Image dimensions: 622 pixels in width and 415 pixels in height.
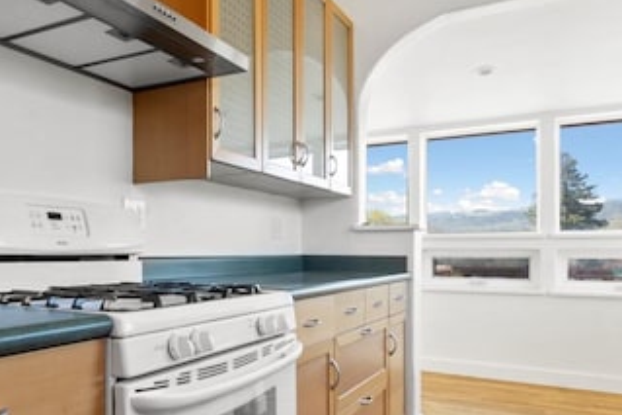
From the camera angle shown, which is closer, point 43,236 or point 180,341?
point 180,341

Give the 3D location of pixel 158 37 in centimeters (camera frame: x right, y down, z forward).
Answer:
(-43, -47, 156)

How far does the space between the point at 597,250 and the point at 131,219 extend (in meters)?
3.97

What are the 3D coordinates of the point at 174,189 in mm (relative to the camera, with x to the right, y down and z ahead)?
(-565, -70, 2235)

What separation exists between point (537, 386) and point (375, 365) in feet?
8.04

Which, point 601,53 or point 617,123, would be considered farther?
point 617,123

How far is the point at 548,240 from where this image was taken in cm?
482

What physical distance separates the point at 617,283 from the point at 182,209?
368cm

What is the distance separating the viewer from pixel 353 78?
3295 mm

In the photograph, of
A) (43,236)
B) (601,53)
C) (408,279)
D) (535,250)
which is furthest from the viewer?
(535,250)

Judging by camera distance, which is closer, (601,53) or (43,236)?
(43,236)

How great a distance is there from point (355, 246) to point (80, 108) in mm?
1853

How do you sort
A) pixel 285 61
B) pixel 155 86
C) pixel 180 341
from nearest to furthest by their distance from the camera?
pixel 180 341 < pixel 155 86 < pixel 285 61

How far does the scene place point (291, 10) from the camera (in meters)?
2.55

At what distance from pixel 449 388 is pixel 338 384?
97.0 inches

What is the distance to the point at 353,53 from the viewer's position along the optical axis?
10.9ft

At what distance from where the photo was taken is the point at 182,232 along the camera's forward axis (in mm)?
2265

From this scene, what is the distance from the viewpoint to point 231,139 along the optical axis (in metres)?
2.06

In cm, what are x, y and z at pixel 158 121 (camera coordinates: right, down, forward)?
(-55, -31, 197)

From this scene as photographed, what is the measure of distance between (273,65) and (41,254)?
1.31m

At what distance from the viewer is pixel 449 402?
3900mm

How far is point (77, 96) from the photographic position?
177 cm

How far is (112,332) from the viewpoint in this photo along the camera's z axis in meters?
0.98
